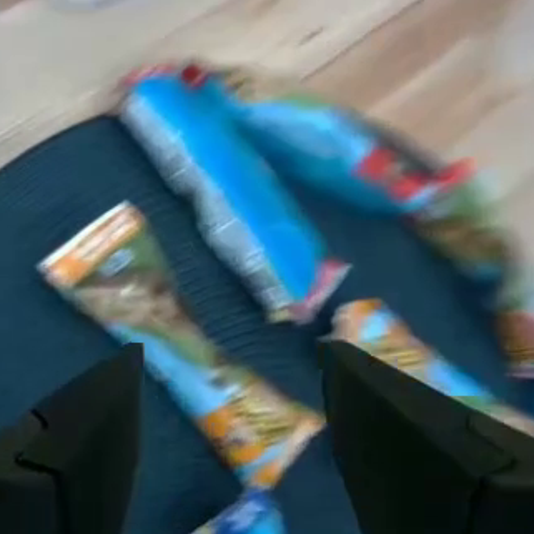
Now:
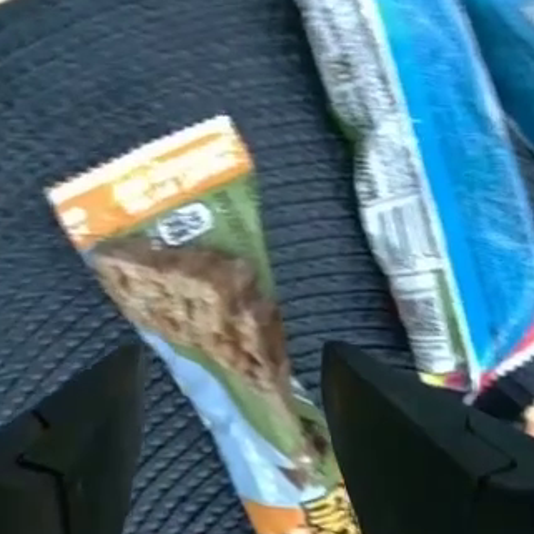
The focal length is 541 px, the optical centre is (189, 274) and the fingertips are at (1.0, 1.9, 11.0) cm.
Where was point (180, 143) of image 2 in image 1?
[104, 221]
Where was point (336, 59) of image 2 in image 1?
[165, 164]
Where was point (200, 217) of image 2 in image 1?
[125, 254]
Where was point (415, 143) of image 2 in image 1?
[219, 193]
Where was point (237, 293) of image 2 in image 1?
[155, 287]
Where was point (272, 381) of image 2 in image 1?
[186, 329]
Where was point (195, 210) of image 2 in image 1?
[121, 252]
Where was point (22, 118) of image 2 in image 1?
[14, 232]
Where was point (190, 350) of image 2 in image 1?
[138, 325]
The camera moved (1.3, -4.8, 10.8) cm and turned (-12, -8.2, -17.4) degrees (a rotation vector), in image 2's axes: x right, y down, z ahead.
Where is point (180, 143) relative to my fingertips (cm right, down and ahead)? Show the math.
In image 1: (104, 221)
Lens distortion: small
Corrected for the turn = (104, 221) rotated by (12, 8.2, 17.4) degrees = (217, 93)
Shift in y = 93 - 143 = -50 px
Pixels from centre = 93 - 274 = -181 px
Depth = (focal length * move down - pixels from centre * move ahead) / shift = (541 * (-4.8) - (-181) * 10.8) / (-50) = (-2596.8 - (-1954.8)) / (-50) = -642 / (-50) = 12.8 cm
Right of the camera = (x - centre x) * depth / focal length = (180 - 189) * 12.8 / 541 = -0.2 cm
Down from the camera = (y - centre y) * depth / focal length = (143 - 274) * 12.8 / 541 = -3.1 cm
Offset = (right, down, depth) - fingertips = (-0.2, -3.1, 12.8) - (1.0, 1.9, 11.0) = (-1.2, -5.0, 1.8) cm
Between the fingers? no
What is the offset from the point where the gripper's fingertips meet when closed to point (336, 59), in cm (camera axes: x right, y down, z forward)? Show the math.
In image 1: (165, 164)
Lens distortion: small
Corrected for the turn = (165, 164) rotated by (12, 8.2, 17.4) degrees = (298, 49)
Shift in x = 298 - 336 = -38 px
Pixels from centre = 298 - 189 = 109 px
Depth = (focal length * move right - pixels from centre * move ahead) / shift = (541 * 1.3 - 109 * 10.8) / (-38) = (703.3 - 1177.2) / (-38) = -473.9 / (-38) = 12.5 cm
Right of the camera = (x - centre x) * depth / focal length = (336 - 189) * 12.5 / 541 = 3.4 cm
Down from the camera = (y - centre y) * depth / focal length = (59 - 274) * 12.5 / 541 = -5.0 cm
Offset = (right, down, depth) - fingertips = (3.4, -5.0, 12.5) - (1.0, 1.9, 11.0) = (2.4, -6.9, 1.5) cm
Between the fingers? no
